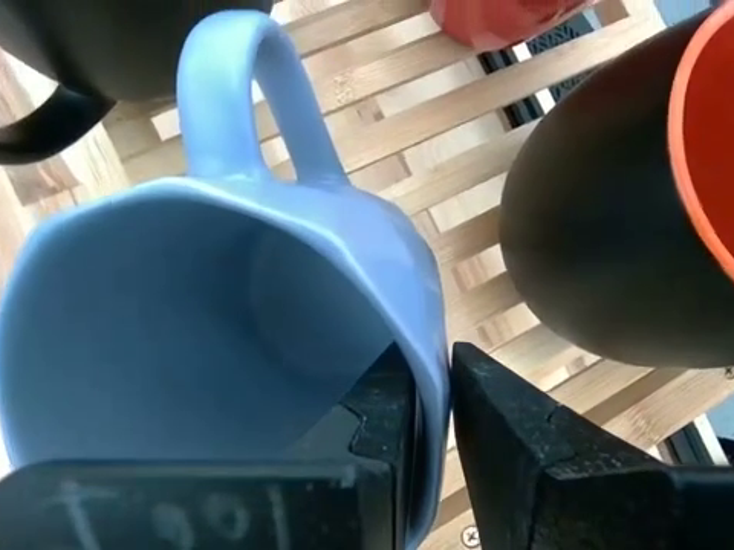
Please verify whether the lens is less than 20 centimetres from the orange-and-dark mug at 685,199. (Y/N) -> Y
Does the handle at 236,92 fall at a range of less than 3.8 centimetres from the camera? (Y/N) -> N
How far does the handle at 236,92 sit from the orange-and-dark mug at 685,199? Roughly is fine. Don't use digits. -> ten centimetres
